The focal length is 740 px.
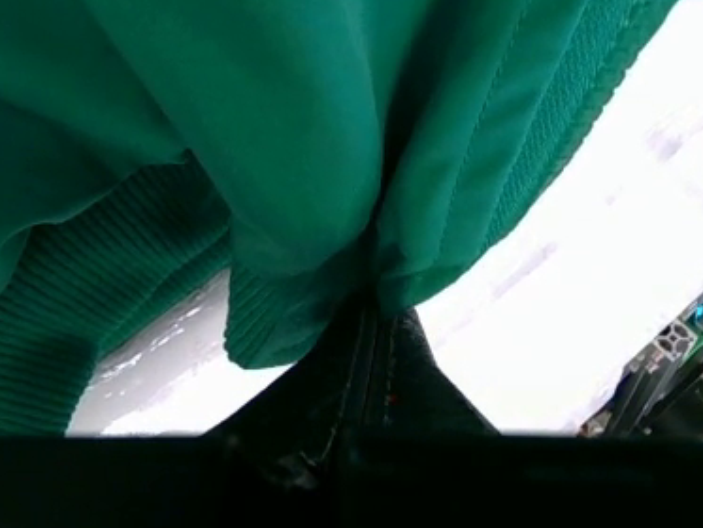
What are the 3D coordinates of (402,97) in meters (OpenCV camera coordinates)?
(0.009, -0.028, 0.121)

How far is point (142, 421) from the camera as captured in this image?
19.1cm

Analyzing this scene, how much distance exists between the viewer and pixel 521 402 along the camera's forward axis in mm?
479

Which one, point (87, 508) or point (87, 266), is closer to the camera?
point (87, 508)

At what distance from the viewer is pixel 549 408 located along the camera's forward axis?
0.56 metres

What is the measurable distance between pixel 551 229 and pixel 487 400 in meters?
0.15

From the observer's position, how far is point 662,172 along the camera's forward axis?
339 mm

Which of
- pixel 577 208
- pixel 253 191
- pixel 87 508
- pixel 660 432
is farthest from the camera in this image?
pixel 660 432

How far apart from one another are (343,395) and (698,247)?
503 mm

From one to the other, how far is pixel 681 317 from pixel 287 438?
689mm

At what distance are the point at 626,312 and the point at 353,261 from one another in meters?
0.42

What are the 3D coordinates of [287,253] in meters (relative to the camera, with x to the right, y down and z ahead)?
(-0.010, -0.002, 0.119)

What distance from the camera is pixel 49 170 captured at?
9.9 cm

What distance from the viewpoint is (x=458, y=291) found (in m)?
0.27

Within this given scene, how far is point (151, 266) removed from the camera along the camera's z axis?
0.13 metres

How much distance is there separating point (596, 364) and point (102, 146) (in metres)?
0.53

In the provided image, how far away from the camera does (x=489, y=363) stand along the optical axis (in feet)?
1.20

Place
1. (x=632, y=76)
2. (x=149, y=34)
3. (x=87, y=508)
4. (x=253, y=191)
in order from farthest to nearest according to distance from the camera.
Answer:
(x=632, y=76)
(x=253, y=191)
(x=149, y=34)
(x=87, y=508)

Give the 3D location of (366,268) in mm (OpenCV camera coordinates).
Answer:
(3, 1, 133)

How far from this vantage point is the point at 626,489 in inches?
1.27

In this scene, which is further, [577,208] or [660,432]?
[660,432]

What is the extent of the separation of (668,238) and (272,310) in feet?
1.23

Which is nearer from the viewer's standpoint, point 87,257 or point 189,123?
point 189,123
